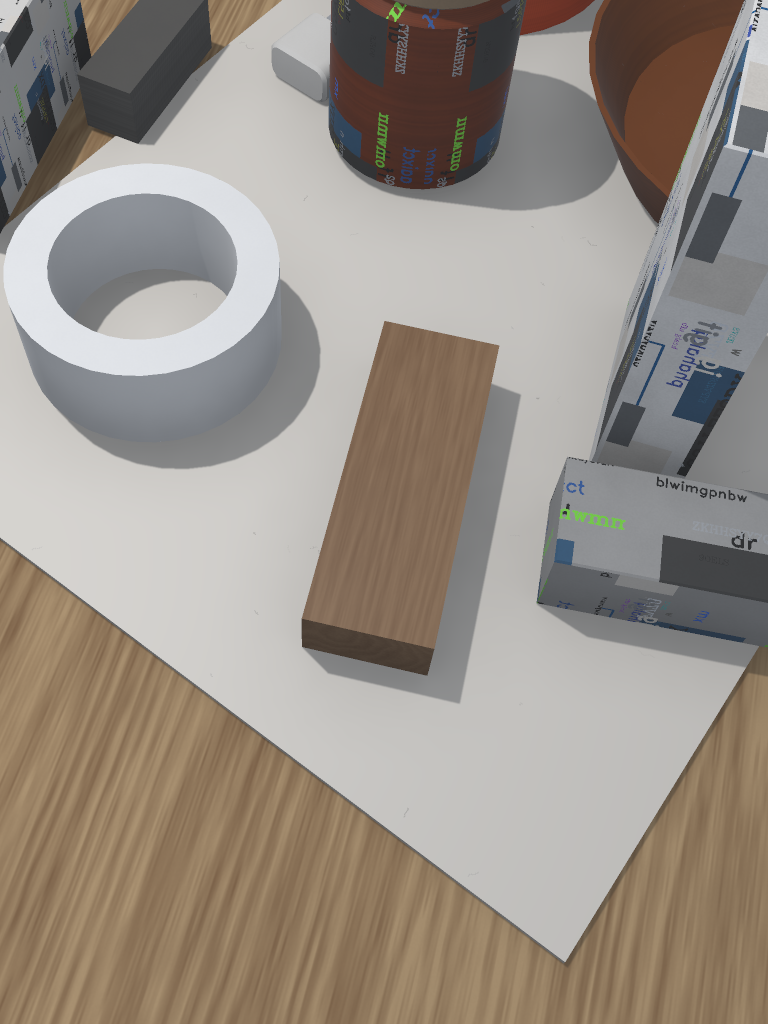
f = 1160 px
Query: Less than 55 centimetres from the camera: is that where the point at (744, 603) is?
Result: yes
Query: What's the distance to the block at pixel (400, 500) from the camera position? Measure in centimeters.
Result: 45.0 centimetres
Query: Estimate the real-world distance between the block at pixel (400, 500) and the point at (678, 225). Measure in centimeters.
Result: 14.3 centimetres
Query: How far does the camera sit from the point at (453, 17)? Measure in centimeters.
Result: 47.6 centimetres
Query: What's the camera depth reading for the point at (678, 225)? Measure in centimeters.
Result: 39.6 centimetres
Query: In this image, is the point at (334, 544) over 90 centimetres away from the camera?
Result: no
